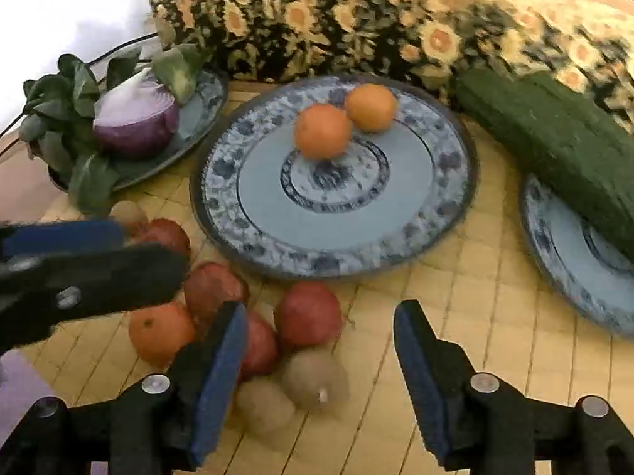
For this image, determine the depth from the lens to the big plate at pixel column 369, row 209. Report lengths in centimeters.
About 22.0 cm.
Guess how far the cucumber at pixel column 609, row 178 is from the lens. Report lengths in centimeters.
About 15.9 cm.
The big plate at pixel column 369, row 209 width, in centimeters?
About 17.5 cm.
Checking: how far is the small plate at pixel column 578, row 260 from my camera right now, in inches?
About 7.1 in.
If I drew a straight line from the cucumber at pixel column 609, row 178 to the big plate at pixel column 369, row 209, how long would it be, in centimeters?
About 13.7 cm.
